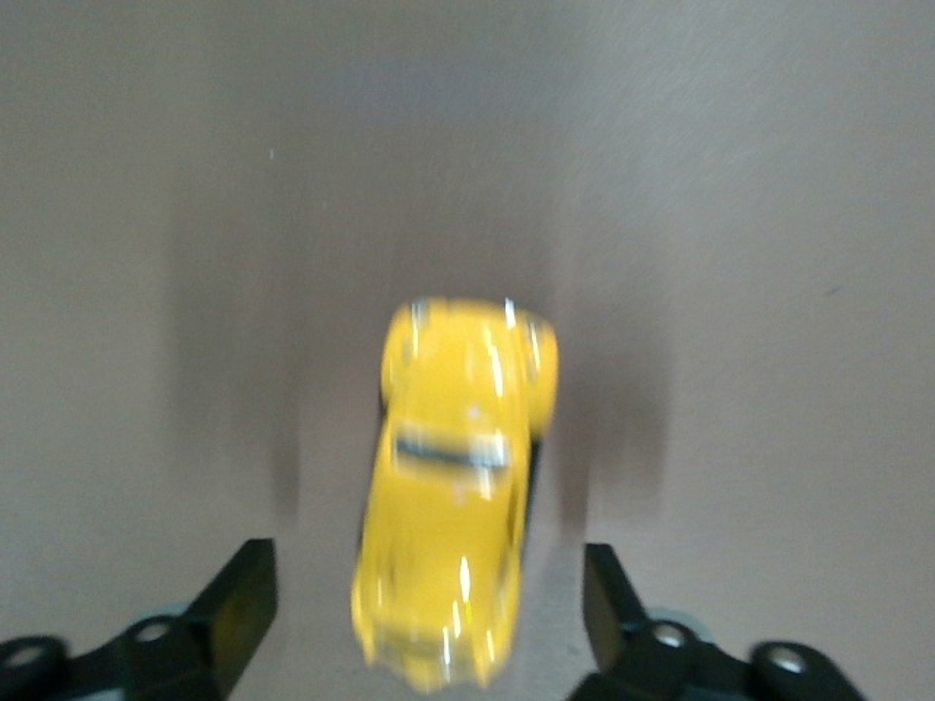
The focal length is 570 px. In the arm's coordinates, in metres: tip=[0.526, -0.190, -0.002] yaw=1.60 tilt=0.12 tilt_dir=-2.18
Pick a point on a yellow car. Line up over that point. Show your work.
Yellow car: pixel (455, 489)
Where the gripper would land: (433, 558)
Error right in the picture ~ 0.010 m
Error up in the picture ~ 0.030 m
Picture right, in the arm's axes = (cos(yaw), sin(yaw)) = (cos(1.60), sin(1.60)) = (-0.029, 1.000)
Picture up, in the arm's axes = (-sin(yaw), cos(yaw)) = (-1.000, -0.029)
Move = error right * picture right + error up * picture up = 0.010 * (-0.029, 1.000) + 0.030 * (-1.000, -0.029) = (-0.030, 0.009) m
Goal = tip + move = (0.526, -0.190) + (-0.030, 0.009) = (0.496, -0.181) m
Length of the move = sqrt((-0.030)**2 + 0.009**2) = 0.031 m
Lined up already (within 0.02 m)? 0.031 >= 0.02, so no
